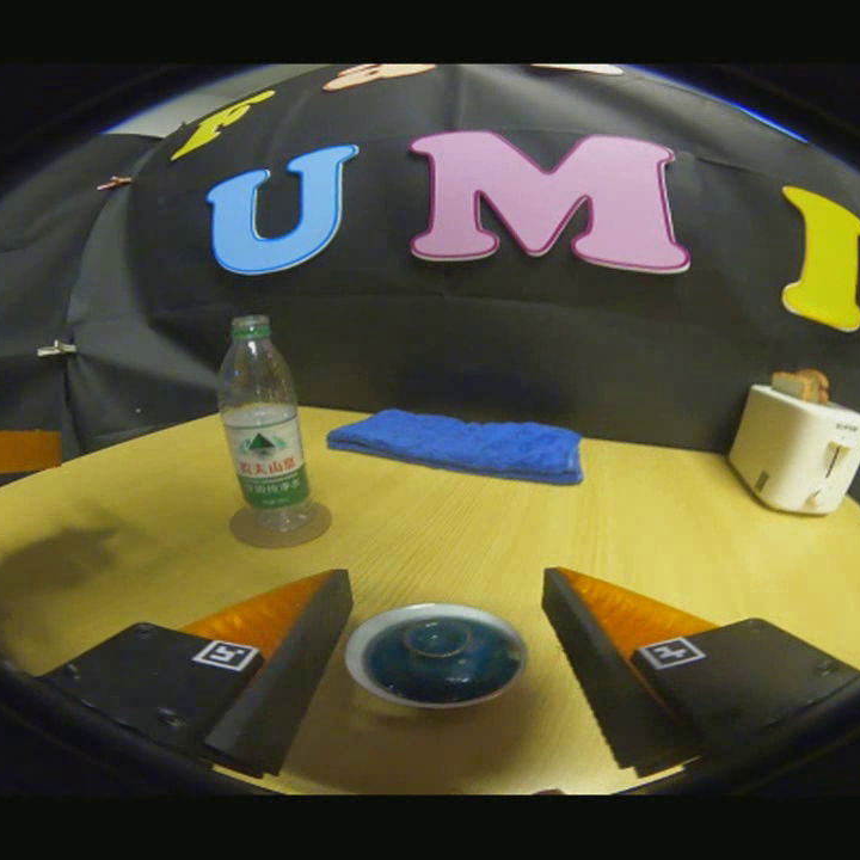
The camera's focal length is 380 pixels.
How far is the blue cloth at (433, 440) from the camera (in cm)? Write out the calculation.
Physical span ≈ 35.7 cm
Opposite edges: (334, 429), (578, 457)
Apparent span = √((578 - 334)² + (457 - 429)²) = 246 px
Distance from the camera = focal length · physical span / apparent span = 380 · 35.7 / 246 = 55.1 cm
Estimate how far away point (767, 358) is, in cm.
44.6
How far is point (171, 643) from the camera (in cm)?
6.5
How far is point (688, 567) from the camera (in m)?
0.289
